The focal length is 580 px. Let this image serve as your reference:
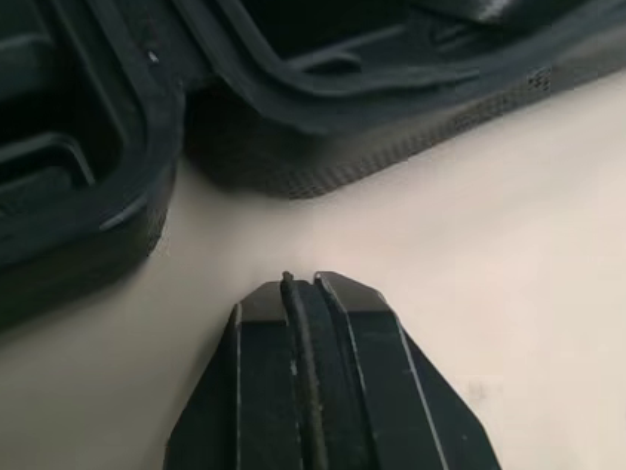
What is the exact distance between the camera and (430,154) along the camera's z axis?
0.113m

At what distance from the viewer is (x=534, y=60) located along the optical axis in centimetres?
9.3

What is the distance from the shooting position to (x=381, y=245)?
0.105m

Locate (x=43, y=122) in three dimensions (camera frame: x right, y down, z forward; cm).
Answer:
(-4.3, -1.8, 8.9)

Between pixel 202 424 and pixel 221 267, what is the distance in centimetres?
3.6

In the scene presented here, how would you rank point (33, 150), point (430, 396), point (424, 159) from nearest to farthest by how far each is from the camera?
point (430, 396) → point (33, 150) → point (424, 159)

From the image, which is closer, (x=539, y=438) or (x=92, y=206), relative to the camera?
(x=92, y=206)

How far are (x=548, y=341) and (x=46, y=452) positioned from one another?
3.28 inches

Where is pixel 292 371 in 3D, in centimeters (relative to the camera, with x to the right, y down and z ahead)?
(-0.2, 1.6, 6.7)

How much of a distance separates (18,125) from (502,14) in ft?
0.295

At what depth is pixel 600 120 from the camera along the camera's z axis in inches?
4.91

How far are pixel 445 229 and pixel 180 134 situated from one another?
0.180 feet

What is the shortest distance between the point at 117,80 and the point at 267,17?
30 millimetres

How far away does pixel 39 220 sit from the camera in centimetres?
6.6

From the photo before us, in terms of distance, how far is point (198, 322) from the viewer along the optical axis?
0.089m

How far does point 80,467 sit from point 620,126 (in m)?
0.120

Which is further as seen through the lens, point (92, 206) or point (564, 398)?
point (564, 398)

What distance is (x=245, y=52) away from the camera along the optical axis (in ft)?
0.268

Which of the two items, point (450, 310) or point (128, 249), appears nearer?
point (128, 249)

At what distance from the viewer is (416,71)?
86 mm

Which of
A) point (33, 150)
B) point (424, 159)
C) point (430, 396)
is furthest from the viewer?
point (424, 159)

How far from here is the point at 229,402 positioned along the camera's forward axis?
6.7 centimetres

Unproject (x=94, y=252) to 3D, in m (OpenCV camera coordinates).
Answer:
(-0.028, 0.002, 0.072)
